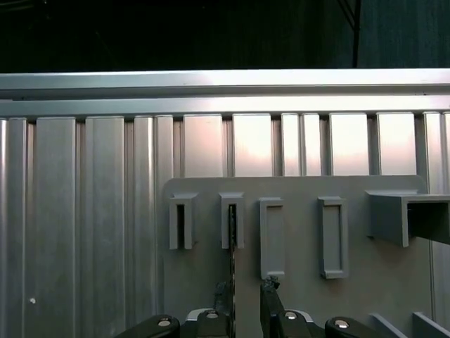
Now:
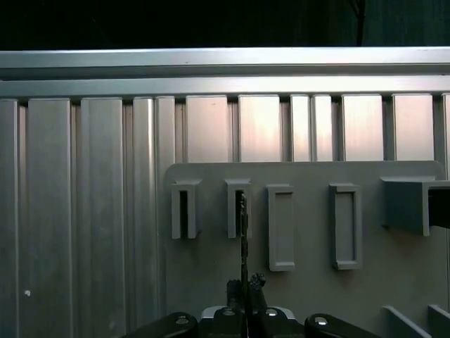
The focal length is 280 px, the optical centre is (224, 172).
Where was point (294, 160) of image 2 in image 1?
[285, 174]
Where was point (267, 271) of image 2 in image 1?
[259, 279]
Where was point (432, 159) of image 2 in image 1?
[414, 173]
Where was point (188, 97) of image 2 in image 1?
[185, 116]
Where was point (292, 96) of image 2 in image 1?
[283, 114]
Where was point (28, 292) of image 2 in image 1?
[33, 300]
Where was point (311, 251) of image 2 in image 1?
[300, 261]
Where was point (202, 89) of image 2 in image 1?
[198, 108]
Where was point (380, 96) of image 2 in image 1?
[365, 115]
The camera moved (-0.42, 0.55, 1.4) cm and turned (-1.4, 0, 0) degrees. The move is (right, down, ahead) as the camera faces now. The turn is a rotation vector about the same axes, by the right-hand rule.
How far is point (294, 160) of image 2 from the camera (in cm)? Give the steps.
Match in image 1: (285, 174)
Lens distortion: small
With the camera's turn undone = (285, 174) rotated by (1.4, 0, 0) degrees = (285, 167)
Parallax in x = 285 − 294 = -9 px, too small to triangulate
Estimated depth ≈ 21.0 cm
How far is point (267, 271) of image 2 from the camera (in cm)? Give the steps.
Match in image 1: (259, 279)
Lens distortion: small
With the camera's turn undone = (259, 279) rotated by (1.4, 0, 0) degrees = (259, 271)
Parallax in x = 259 − 267 = -8 px, too small to triangulate
Estimated depth ≈ 20.3 cm
